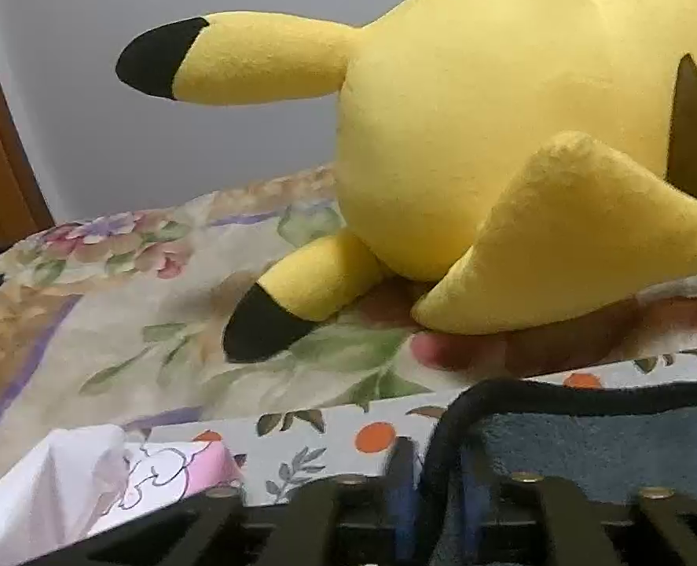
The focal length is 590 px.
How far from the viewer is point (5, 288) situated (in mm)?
603

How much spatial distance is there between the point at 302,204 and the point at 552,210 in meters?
0.433

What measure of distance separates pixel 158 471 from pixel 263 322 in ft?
0.675

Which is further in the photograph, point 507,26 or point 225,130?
point 225,130

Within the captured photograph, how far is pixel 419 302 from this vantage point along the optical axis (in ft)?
1.237

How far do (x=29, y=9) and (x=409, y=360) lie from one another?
161.9cm

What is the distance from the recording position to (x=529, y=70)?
0.304 metres

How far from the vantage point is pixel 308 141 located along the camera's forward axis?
147.8cm

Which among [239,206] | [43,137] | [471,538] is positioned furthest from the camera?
[43,137]

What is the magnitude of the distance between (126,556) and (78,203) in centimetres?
178.5

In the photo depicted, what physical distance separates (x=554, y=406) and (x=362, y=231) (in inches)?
9.13

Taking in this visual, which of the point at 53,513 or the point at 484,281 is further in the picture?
the point at 484,281

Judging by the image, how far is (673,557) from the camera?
0.216 ft

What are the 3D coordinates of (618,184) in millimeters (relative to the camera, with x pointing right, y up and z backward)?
(119, 46, -239)

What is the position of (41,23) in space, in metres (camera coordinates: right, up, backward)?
(-0.898, 0.730, -1.376)

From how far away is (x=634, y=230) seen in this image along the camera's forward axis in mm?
255

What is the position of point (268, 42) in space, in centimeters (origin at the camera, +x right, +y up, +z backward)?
(-5.5, 15.3, -34.9)

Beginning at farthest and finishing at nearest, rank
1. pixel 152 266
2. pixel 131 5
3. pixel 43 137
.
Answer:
pixel 43 137 > pixel 131 5 > pixel 152 266

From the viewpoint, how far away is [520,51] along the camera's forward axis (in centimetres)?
30.7

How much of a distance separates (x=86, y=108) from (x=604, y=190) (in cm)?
159.0

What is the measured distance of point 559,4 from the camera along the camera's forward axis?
0.322m

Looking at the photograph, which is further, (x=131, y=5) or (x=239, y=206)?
(x=131, y=5)

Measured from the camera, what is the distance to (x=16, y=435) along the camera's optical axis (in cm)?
39.3
